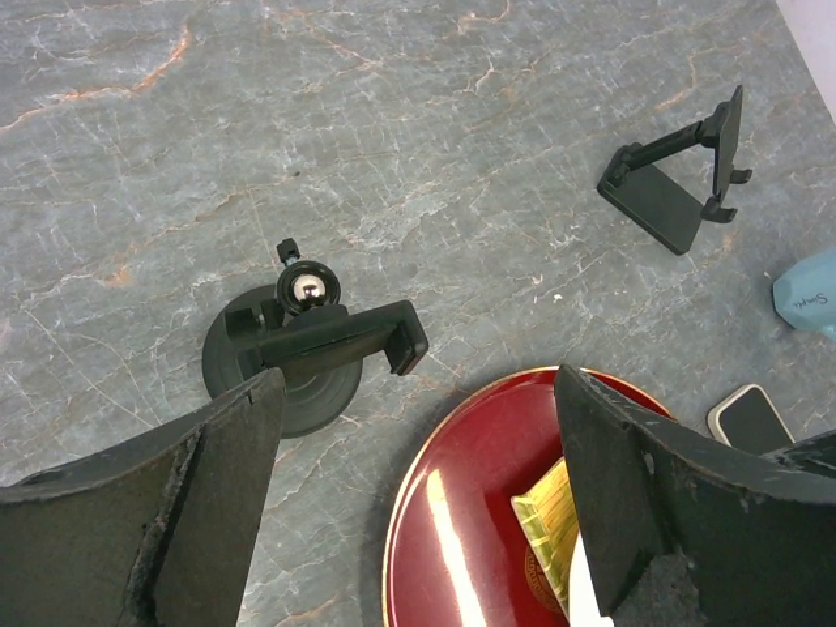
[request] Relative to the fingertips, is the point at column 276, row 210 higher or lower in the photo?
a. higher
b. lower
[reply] a
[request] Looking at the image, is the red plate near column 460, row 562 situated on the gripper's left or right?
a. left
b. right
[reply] b
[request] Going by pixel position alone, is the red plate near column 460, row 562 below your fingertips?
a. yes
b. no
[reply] a
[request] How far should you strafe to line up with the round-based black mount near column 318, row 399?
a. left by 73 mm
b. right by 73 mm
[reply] a
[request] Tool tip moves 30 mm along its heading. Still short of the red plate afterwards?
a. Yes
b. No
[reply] b
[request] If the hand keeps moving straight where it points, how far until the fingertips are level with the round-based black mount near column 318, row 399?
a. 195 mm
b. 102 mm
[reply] b
